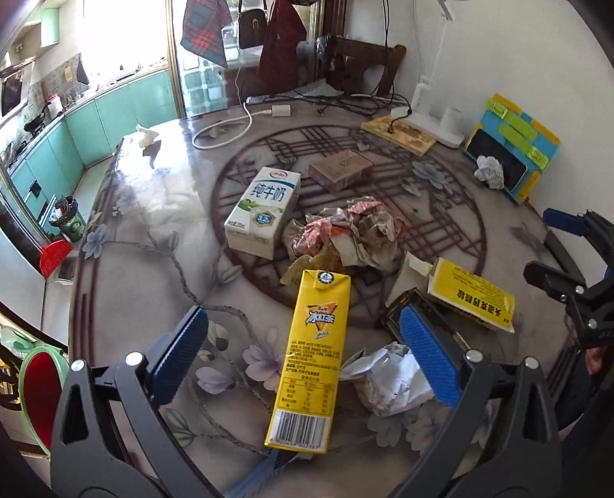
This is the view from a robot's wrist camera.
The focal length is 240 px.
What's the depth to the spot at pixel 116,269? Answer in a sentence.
In this image, the depth of the spot at pixel 116,269 is roughly 22.6 cm.
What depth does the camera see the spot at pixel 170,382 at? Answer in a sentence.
The range from the camera to the spot at pixel 170,382 is 6.5 cm.
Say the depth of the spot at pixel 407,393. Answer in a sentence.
The spot at pixel 407,393 has a depth from the camera of 12.8 cm.
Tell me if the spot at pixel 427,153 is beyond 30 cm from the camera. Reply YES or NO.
YES
